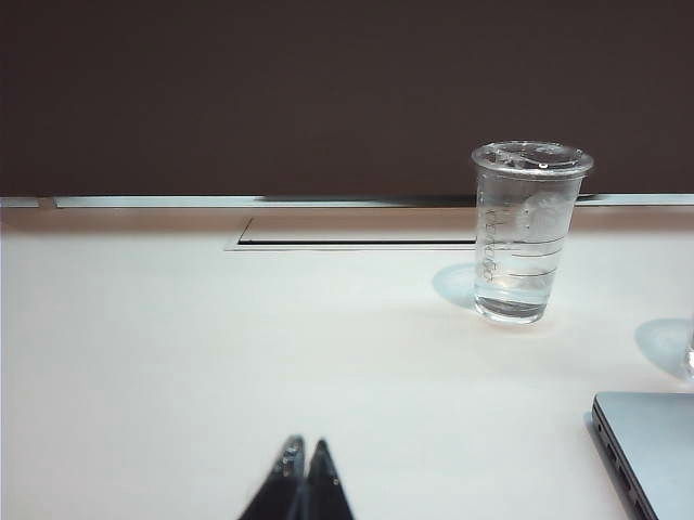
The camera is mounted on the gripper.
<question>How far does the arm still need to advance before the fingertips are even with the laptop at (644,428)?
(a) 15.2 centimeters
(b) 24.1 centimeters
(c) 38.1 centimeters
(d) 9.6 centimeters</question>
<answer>a</answer>
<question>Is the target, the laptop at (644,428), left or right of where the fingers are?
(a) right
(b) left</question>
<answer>a</answer>
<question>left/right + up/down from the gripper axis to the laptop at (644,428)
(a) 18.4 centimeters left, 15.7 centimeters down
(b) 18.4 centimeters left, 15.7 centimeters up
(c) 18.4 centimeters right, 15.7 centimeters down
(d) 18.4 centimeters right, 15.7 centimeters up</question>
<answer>c</answer>
